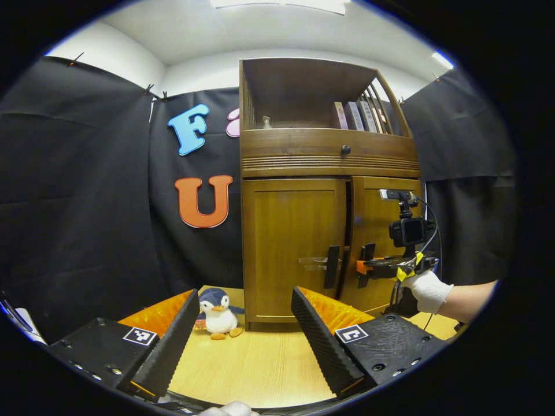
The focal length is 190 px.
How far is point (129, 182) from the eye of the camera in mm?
629

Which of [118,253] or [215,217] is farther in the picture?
[215,217]

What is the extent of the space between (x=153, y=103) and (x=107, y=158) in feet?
1.752

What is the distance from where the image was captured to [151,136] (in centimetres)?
76.4

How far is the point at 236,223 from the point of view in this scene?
34.58 inches

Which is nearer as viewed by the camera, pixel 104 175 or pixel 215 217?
pixel 104 175

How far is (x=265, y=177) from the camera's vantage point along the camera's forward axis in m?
0.441

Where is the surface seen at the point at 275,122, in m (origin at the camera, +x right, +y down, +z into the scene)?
(0.004, -0.445, 0.773)

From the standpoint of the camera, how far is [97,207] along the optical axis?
461mm

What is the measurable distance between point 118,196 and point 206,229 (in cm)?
47.0

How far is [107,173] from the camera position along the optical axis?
1.657 feet

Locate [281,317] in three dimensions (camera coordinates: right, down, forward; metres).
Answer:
(0.028, 0.383, 0.482)

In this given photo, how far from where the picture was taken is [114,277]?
494 millimetres

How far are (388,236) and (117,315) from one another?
1.092 m

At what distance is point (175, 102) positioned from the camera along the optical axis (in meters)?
0.799

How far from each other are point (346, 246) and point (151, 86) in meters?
1.289

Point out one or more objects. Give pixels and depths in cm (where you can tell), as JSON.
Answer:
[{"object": "black handle", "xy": [332, 267], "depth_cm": 43.7}, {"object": "light wooden table", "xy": [250, 364]}, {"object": "wooden shoe cabinet", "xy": [325, 156], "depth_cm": 44.0}, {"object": "plush penguin", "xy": [218, 314], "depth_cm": 45.6}]
